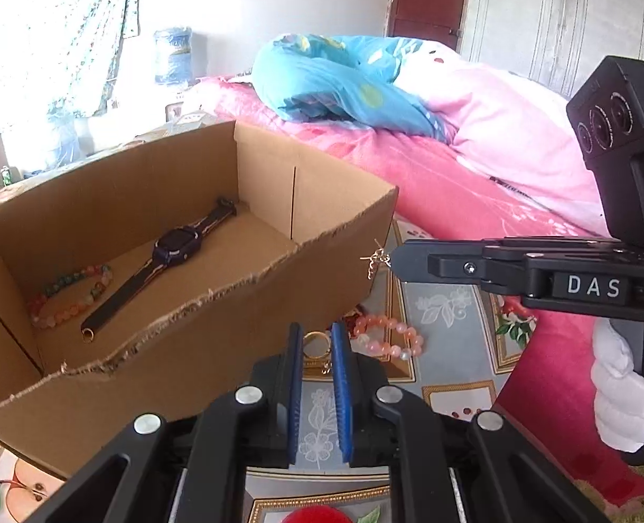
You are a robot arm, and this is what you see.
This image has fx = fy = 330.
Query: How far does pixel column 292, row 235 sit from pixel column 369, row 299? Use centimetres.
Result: 11.0
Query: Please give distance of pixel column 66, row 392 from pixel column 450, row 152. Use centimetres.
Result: 63.6
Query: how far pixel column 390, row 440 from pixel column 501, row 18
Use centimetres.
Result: 287.0
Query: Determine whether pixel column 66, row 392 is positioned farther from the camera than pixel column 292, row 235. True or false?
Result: False
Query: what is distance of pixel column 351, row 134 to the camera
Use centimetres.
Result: 53.7
